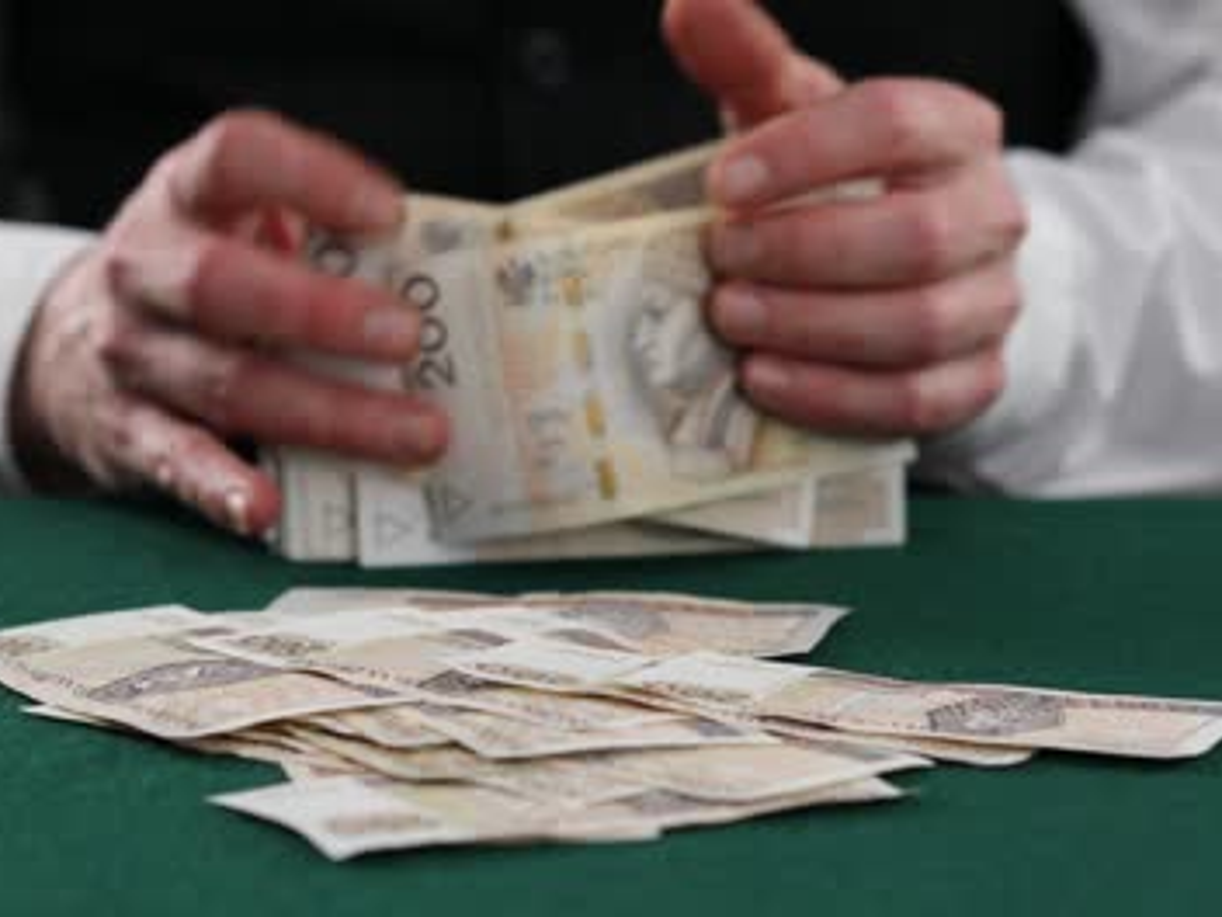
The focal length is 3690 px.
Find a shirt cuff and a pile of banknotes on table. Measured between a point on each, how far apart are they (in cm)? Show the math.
Shirt cuff: pixel (1025, 352), depth ≈ 87.8 cm
Pile of banknotes on table: pixel (536, 706), depth ≈ 61.8 cm
Gap in the image plane ≈ 12.9 cm
Depth gap = 87.8 − 61.8 = 26.0 cm
Total distance = √(gap in the image plane² + depth gap²) = √(12.9² + 26.0²) = 29.0 cm
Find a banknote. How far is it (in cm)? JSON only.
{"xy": [876, 703], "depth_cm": 62.5}
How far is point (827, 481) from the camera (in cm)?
79.1
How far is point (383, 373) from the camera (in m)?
0.79
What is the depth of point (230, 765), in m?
0.60
